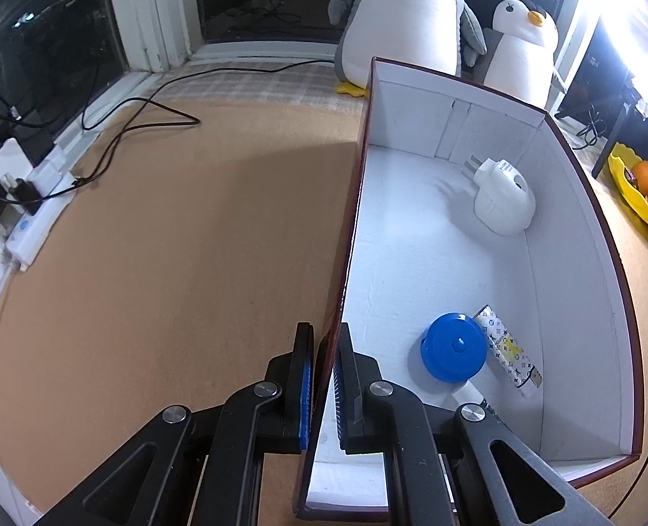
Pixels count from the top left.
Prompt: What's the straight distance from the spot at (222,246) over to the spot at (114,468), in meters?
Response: 0.201m

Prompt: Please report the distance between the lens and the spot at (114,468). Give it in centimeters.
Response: 4.3cm

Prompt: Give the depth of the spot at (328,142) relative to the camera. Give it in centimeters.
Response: 30.2cm

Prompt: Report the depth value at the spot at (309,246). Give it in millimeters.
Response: 236mm

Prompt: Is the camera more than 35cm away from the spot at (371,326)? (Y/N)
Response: N

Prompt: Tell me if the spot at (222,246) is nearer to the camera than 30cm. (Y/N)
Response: Y

